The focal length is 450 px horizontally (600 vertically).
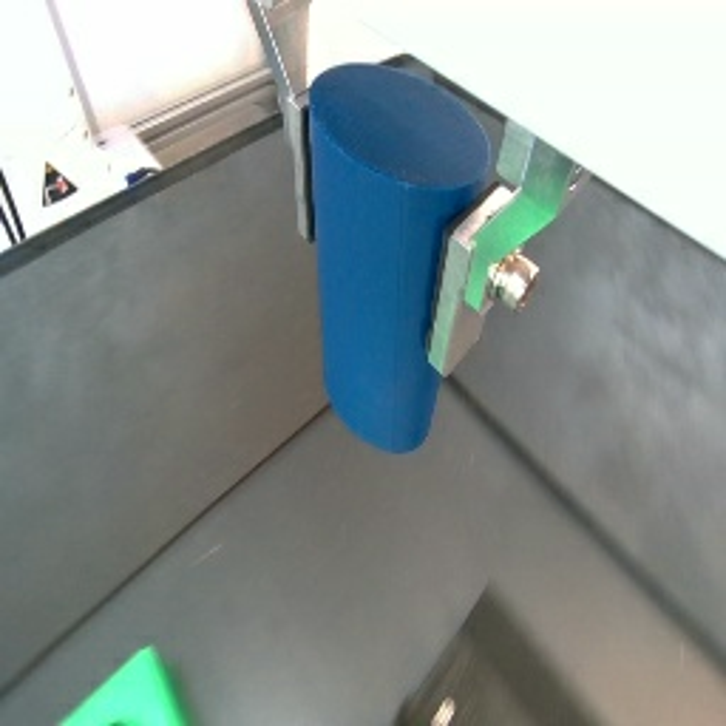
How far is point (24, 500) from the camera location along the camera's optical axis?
1.121 ft

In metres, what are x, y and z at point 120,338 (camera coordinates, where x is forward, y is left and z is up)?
(0.372, 0.197, 0.017)

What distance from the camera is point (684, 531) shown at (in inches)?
14.59

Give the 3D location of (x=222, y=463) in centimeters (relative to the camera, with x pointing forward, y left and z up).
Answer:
(41.8, 12.4, -6.9)

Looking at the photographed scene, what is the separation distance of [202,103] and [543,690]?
84.7 centimetres

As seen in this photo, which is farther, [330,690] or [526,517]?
[526,517]

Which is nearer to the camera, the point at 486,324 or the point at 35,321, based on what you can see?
the point at 35,321

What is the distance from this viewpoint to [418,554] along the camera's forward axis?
40.1 centimetres

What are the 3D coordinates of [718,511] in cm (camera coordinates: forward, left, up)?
(36.1, -29.9, -9.0)

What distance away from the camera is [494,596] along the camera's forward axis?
0.346 m

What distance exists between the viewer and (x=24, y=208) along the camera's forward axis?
0.452m

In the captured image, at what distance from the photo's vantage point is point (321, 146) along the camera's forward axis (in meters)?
0.120

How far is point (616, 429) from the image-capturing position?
40.1cm

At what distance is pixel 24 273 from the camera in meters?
0.338

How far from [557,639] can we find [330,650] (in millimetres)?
189

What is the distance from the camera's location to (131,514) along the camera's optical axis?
1.250 feet

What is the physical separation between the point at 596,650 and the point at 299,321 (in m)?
0.342

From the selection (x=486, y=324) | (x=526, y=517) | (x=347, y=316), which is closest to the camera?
(x=347, y=316)

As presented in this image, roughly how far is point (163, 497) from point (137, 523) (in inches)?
1.00

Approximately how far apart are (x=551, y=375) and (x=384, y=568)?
0.700ft

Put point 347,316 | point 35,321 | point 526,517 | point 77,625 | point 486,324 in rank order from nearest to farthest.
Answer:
point 347,316, point 35,321, point 77,625, point 526,517, point 486,324

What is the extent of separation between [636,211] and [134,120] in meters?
0.781

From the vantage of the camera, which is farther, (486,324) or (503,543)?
(486,324)
